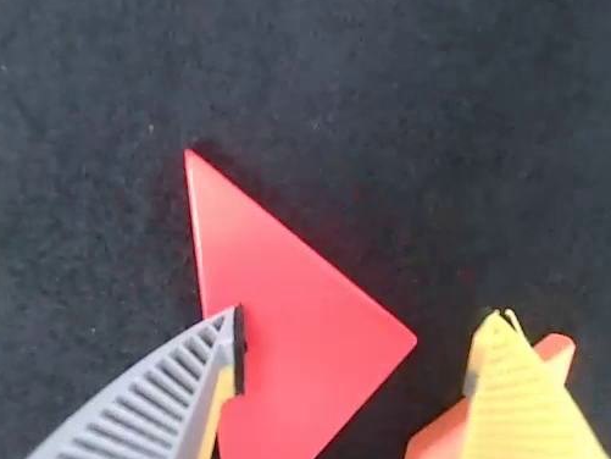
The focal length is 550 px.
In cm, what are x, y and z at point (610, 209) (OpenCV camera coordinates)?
(7.1, -0.5, 13.6)

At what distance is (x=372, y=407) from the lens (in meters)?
0.135

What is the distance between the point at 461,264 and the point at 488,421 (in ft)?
0.151

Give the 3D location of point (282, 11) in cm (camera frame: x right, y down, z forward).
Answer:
(-0.5, -4.3, 11.1)

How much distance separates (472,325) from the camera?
13.6 centimetres

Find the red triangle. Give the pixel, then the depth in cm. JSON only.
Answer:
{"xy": [292, 321], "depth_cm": 11.7}

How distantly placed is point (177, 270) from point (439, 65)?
7.0cm

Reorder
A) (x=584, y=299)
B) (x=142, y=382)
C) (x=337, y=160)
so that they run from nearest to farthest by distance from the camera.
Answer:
1. (x=142, y=382)
2. (x=337, y=160)
3. (x=584, y=299)

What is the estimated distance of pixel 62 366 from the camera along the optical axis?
4.53 inches

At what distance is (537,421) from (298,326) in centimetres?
4.7

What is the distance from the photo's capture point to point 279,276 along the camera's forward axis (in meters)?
0.114

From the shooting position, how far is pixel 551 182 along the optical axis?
13.2 cm

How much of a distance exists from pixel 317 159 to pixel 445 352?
5.7cm

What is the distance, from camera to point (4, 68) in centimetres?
10.1

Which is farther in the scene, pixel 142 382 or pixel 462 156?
pixel 462 156

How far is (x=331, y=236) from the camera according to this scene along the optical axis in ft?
0.403

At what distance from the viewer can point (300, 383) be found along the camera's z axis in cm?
12.0

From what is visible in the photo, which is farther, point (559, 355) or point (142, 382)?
point (559, 355)

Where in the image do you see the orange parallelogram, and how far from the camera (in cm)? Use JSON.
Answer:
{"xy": [556, 349], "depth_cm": 13.6}
